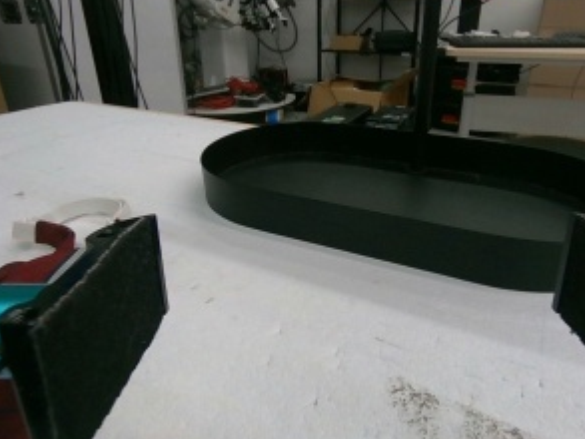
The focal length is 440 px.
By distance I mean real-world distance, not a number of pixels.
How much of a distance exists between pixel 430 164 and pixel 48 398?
0.35 metres

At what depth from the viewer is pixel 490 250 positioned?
0.690ft

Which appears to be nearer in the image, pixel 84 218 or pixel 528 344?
pixel 528 344

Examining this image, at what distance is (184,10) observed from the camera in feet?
8.84

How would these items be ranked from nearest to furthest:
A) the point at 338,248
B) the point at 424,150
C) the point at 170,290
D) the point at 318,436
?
the point at 318,436, the point at 170,290, the point at 338,248, the point at 424,150

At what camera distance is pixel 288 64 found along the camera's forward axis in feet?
11.71

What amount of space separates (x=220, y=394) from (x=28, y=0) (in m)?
2.23

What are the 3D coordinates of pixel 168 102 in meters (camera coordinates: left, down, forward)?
(0.727, -0.691, 2.594)

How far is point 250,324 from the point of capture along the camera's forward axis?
20.2 cm

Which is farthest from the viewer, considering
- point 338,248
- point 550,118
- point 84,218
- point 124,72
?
point 550,118

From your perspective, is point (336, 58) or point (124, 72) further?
point (336, 58)

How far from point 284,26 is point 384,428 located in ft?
11.26

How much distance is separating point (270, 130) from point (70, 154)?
0.20 meters

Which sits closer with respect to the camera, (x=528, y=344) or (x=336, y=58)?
(x=528, y=344)

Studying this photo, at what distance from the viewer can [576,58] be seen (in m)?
1.19

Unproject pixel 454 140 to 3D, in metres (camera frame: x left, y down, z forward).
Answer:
(-0.133, -0.065, 0.350)

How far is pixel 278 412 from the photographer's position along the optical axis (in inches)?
6.24

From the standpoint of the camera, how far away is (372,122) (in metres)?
1.78

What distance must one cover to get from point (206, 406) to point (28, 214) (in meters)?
0.23

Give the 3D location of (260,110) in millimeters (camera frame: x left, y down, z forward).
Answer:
(218, -759, 3035)

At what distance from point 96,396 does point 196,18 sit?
2990 mm

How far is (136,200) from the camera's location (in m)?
0.33

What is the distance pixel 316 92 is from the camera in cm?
283.2
